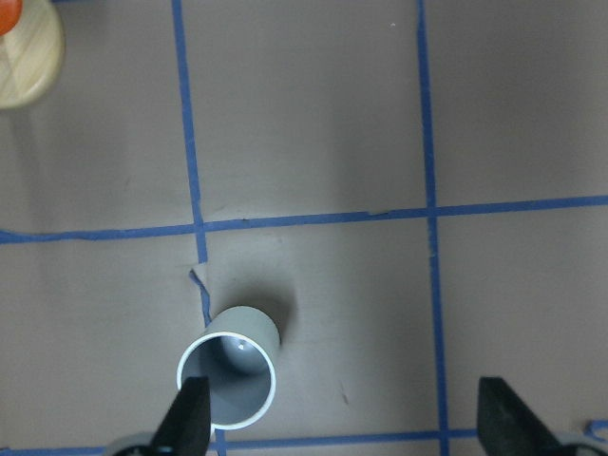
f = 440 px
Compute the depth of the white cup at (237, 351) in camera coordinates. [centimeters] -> 46.2
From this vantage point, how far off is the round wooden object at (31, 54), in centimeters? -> 42.2
